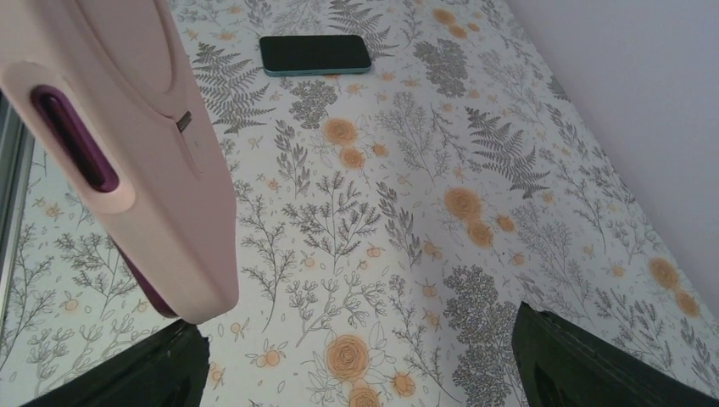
A string stretched from point (154, 114) to point (251, 34) would measure 48.0 cm.
Looking through the camera, point (622, 118) is about 50.7 cm away.
In this image, the depth of point (238, 381) is roughly 30.2 cm.
A straight line from point (622, 118) to point (166, 279) would be 61.0 cm long.
The direct distance between point (60, 197) and point (222, 280) works out to 35.7 cm.
The depth at point (154, 114) is 8.4 cm.
Relative to the camera, point (166, 279) sits at a depth of 7.8 cm.
